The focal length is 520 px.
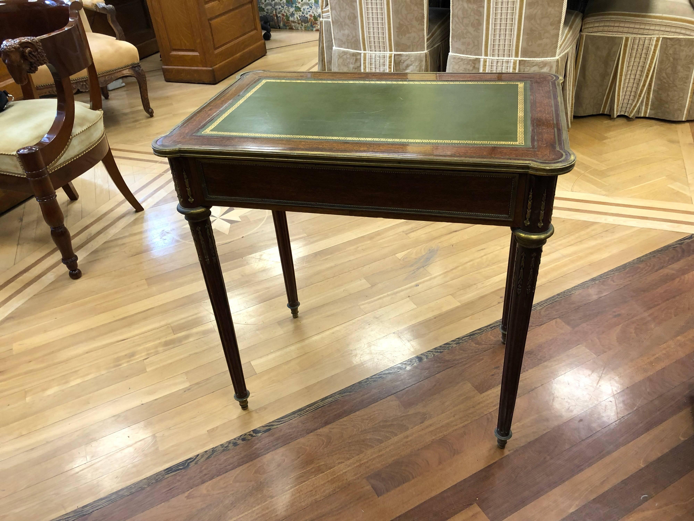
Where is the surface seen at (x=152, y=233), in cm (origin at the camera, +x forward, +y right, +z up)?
(226, -85, 12)

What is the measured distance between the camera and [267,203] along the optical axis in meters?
1.04

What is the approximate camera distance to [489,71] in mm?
2414

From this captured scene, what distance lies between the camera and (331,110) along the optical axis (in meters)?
1.10

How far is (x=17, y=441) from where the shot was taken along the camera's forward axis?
55.0 inches

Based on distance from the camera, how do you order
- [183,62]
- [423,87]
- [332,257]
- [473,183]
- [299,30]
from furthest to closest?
[299,30], [183,62], [332,257], [423,87], [473,183]

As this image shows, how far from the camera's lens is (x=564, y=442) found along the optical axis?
4.23ft

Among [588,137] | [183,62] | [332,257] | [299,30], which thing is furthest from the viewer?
[299,30]

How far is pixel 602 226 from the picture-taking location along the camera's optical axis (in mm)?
2082

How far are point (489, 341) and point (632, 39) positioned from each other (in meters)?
2.08

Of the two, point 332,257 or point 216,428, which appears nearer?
point 216,428

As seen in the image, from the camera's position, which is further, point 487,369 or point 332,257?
point 332,257

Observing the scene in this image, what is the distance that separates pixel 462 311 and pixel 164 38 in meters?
3.41

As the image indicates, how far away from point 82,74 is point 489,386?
2848 mm

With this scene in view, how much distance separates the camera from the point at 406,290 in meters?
1.83

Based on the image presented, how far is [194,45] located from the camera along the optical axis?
388cm

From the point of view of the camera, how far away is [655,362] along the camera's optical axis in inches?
58.4

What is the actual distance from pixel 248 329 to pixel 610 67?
2.44 meters

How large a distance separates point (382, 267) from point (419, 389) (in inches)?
23.8

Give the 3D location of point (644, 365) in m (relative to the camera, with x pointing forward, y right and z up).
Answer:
(1.48, 0.85, -0.30)

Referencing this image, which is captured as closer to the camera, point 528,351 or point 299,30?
point 528,351

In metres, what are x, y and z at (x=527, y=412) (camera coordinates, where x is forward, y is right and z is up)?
(1.37, 0.48, -0.40)

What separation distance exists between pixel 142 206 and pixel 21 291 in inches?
26.4
